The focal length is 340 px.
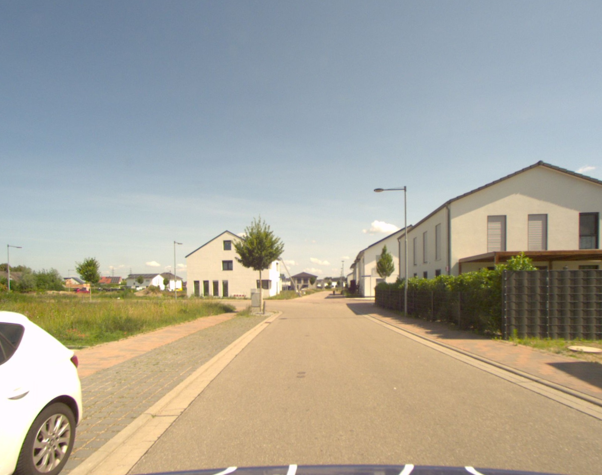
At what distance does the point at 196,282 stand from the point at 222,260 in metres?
5.12

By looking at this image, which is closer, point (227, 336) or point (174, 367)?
point (174, 367)

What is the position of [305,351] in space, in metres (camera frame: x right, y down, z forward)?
(0.03, 3.07, 8.97)

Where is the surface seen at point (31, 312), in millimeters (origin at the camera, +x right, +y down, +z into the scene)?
(-16471, 4470, 19716)

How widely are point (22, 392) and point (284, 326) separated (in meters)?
13.4

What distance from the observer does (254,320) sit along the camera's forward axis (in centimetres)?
1812

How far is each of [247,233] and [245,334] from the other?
35.7ft

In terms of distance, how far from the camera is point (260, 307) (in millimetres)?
21963

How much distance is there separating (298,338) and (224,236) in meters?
39.0

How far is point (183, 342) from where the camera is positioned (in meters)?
10.6

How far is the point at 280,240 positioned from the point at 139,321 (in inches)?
466

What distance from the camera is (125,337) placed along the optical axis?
417 inches

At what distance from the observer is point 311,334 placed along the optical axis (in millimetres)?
12321

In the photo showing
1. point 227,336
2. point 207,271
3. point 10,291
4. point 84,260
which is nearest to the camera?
point 227,336

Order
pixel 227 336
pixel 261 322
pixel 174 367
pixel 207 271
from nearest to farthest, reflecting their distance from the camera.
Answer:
pixel 174 367, pixel 227 336, pixel 261 322, pixel 207 271

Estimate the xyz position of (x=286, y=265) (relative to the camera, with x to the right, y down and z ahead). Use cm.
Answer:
(-286, 425, 5257)

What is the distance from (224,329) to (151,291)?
136 ft

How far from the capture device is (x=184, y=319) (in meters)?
16.2

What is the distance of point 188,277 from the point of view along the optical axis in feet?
158

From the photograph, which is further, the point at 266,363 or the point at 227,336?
the point at 227,336

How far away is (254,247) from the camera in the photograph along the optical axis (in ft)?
71.7

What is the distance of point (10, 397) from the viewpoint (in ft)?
7.41

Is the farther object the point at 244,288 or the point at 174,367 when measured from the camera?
the point at 244,288
